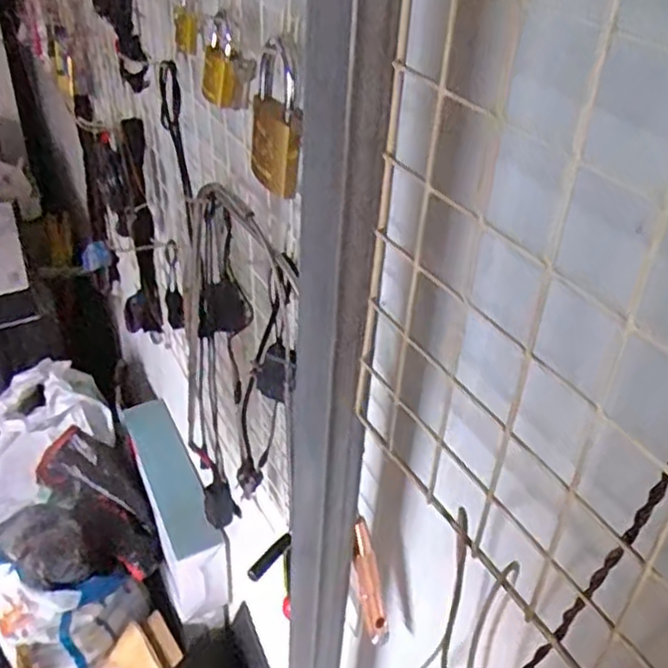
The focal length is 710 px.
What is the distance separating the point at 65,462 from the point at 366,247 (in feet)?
3.674

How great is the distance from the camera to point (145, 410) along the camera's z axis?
1.433 meters

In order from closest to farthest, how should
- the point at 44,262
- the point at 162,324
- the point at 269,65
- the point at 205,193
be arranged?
1. the point at 269,65
2. the point at 205,193
3. the point at 162,324
4. the point at 44,262

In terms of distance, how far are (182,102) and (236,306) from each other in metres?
0.208

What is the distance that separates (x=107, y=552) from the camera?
1258mm

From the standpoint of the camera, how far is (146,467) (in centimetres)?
137.4

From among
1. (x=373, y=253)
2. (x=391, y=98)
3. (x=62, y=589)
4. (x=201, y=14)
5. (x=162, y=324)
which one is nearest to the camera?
(x=391, y=98)

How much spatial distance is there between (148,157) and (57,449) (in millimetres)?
682

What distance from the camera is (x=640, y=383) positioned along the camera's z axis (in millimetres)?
364

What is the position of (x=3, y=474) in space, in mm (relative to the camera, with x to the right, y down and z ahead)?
(-723, 307, 1544)

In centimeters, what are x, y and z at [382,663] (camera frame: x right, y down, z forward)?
(4.5, 30.8, 67.0)

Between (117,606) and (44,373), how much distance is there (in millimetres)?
475

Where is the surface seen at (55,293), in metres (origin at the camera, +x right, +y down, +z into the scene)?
(-0.561, -0.082, 1.415)

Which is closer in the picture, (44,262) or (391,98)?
(391,98)

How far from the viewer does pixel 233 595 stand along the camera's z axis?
49.85 inches

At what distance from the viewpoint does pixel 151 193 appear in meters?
0.972

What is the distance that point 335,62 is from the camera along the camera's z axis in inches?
14.07

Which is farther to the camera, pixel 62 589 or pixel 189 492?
pixel 189 492

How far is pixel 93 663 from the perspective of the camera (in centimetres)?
126.5

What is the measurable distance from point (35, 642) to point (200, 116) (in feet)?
3.231

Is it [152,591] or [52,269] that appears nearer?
[152,591]

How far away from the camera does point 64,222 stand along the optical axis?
1.668 meters

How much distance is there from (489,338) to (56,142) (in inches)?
58.64
